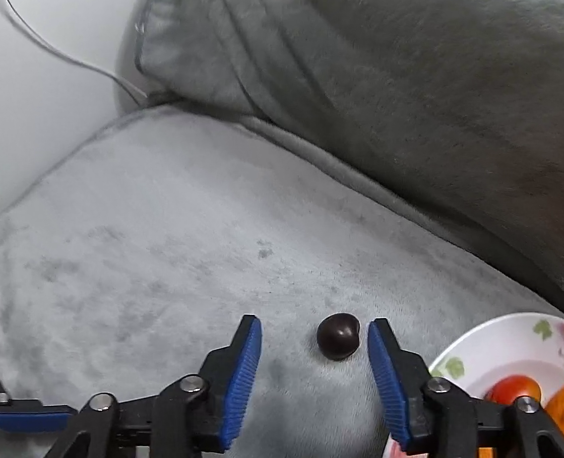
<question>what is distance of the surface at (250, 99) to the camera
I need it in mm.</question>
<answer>294</answer>
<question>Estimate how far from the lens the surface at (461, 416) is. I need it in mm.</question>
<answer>56</answer>
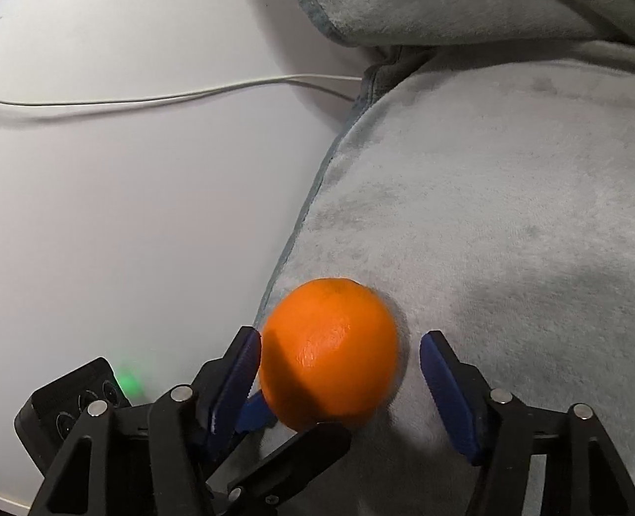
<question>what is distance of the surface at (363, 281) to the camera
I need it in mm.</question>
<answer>170</answer>
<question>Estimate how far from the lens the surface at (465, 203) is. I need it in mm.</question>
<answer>136</answer>
